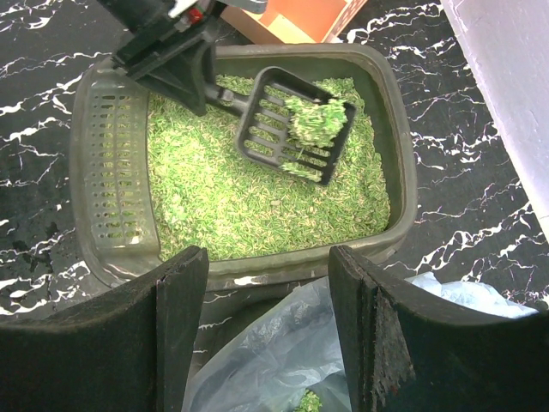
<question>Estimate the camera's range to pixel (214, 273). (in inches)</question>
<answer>~12.4 inches.</answer>
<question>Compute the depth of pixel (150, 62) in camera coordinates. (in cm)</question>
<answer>~27.2 centimeters.</answer>
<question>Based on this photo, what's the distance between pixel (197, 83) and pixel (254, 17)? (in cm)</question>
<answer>~17.5 centimeters.</answer>
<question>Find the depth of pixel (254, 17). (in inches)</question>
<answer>~16.4 inches.</answer>
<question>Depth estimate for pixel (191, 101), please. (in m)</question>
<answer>~0.332 meters.</answer>
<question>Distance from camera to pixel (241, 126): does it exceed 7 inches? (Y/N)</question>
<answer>Y.</answer>
